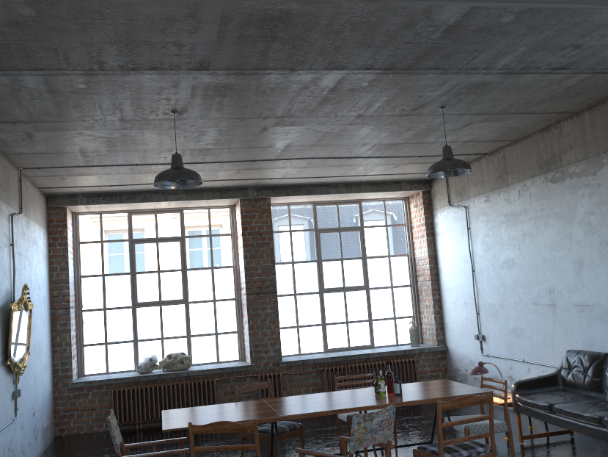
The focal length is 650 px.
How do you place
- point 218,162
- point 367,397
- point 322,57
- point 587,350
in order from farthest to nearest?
point 218,162 > point 587,350 > point 367,397 > point 322,57

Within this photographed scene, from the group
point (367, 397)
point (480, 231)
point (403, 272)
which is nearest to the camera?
point (367, 397)

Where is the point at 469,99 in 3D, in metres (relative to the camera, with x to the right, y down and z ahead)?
(1.79, -1.39, 7.03)

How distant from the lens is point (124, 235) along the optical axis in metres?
11.7

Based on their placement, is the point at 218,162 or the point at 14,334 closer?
the point at 14,334

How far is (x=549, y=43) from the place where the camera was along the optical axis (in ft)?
13.7

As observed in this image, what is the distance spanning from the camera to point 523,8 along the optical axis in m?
3.59

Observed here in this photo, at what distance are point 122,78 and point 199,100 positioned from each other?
94 cm

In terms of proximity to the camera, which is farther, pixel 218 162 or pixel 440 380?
pixel 218 162

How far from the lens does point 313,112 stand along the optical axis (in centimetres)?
702

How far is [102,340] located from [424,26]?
9.34 meters

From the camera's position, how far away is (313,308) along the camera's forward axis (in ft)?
40.5

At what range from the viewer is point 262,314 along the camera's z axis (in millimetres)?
11332

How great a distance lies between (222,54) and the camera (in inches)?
154

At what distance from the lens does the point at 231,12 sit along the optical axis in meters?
3.35

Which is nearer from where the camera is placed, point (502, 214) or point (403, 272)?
point (502, 214)

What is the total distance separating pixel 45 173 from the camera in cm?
904

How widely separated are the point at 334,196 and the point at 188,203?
2.67 m

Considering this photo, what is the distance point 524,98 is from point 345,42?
3922 millimetres

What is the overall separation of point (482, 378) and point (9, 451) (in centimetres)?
533

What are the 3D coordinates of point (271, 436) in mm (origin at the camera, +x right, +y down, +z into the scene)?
(-320, 2058, 6470)

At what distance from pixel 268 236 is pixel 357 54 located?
7594mm

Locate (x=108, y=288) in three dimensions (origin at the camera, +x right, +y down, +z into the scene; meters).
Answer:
(-3.49, 1.06, 11.56)
